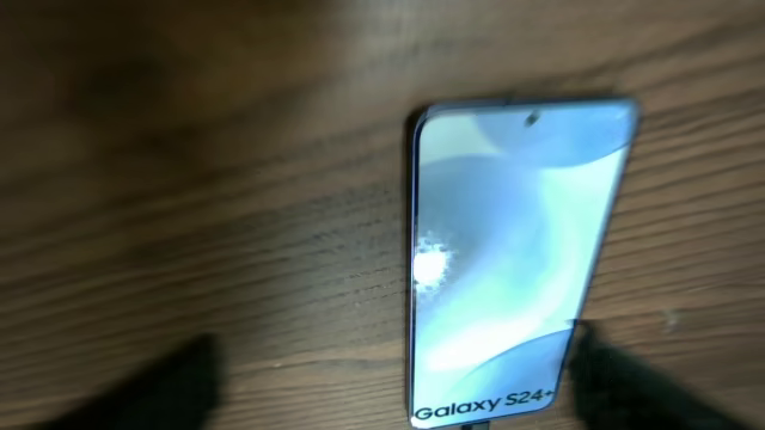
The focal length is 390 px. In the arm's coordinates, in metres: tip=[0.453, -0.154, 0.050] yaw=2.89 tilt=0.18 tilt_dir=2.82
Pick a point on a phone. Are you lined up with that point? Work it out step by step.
Phone: pixel (519, 163)
Where the gripper would land: (356, 246)
Gap right in the image ≈ 0.053 m
Gap up in the image ≈ 0.032 m
Image right, in the arm's axes = (cos(yaw), sin(yaw)) = (cos(2.89), sin(2.89)) = (-0.969, 0.249)
Image up, in the arm's axes = (-sin(yaw), cos(yaw)) = (-0.249, -0.969)
Move = gap right × image right + gap up × image up = 0.053 × (-0.969, 0.249) + 0.032 × (-0.249, -0.969) = (-0.059, -0.018) m
Goal = tip + move = (0.453, -0.154) + (-0.059, -0.018) = (0.394, -0.172) m
Length of the move = √((-0.059)² + (-0.018)²) = 0.062 m
Lined up (within 0.02 m)? 0.062 ≥ 0.02, so no
